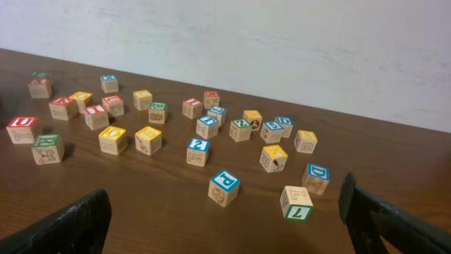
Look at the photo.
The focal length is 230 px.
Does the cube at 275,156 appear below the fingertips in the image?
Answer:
No
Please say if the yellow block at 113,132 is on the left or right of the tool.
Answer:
Left
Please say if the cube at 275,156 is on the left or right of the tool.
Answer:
Right
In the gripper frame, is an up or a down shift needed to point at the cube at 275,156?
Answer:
Down
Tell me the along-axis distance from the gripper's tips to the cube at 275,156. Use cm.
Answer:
23.7 centimetres
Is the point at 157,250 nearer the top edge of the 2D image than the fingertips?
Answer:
No
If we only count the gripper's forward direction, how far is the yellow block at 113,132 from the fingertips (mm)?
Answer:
240 millimetres
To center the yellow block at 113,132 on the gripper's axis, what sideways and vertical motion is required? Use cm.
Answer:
17.0 centimetres left and 8.3 centimetres down
